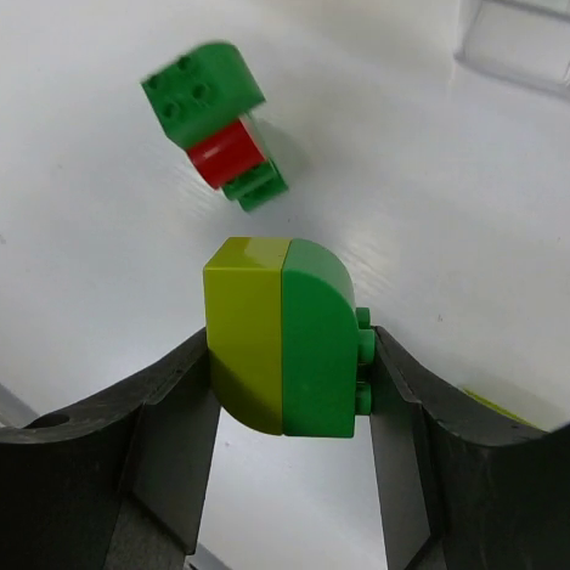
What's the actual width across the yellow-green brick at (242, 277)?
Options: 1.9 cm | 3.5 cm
1.9 cm
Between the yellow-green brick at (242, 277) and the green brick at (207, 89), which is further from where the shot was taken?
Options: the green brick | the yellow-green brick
the green brick
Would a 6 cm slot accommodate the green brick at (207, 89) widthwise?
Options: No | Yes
Yes
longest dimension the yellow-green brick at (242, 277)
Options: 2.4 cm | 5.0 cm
5.0 cm
